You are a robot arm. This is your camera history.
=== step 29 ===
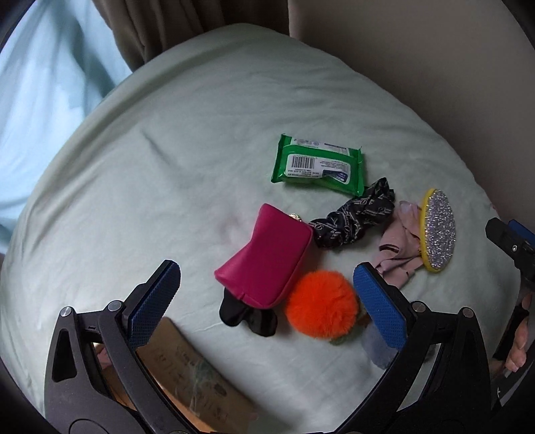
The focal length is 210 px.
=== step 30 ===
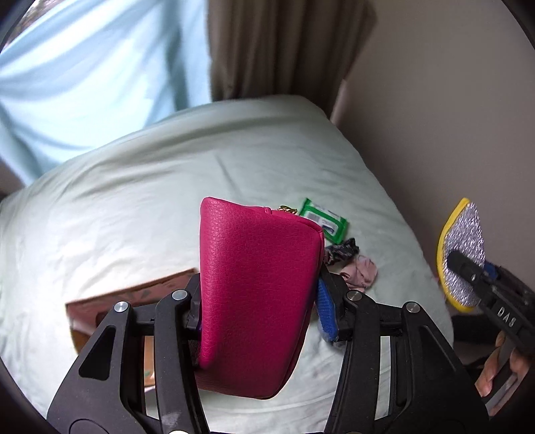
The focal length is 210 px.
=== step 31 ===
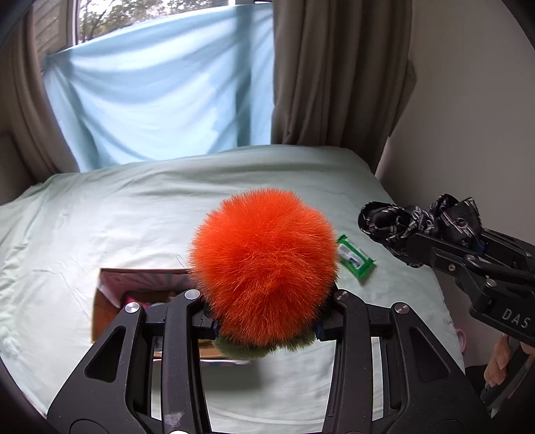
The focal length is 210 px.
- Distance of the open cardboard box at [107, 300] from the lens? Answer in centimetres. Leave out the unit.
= 31
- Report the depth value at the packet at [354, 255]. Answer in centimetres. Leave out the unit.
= 47
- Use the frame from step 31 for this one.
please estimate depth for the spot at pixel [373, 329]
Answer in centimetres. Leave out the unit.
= 6
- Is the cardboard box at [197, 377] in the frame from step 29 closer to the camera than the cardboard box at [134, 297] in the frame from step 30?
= yes
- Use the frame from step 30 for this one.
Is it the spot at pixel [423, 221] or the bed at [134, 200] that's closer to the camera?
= bed at [134, 200]
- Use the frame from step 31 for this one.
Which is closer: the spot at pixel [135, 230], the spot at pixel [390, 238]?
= spot at pixel [390, 238]
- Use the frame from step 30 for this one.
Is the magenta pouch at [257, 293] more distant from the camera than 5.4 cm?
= yes
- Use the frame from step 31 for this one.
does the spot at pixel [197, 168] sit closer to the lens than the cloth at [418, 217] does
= no
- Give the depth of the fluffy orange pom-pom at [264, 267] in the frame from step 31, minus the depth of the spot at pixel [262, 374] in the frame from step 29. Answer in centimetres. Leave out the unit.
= -11
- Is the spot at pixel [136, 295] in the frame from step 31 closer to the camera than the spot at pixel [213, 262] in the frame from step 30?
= no
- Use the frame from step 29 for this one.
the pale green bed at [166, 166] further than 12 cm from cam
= yes
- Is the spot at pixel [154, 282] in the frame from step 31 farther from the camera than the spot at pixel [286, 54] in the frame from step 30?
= no
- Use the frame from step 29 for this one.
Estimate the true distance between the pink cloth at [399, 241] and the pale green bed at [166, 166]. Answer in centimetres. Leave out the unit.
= 36
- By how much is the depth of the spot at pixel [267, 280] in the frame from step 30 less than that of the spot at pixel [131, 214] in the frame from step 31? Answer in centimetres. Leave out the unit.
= 48
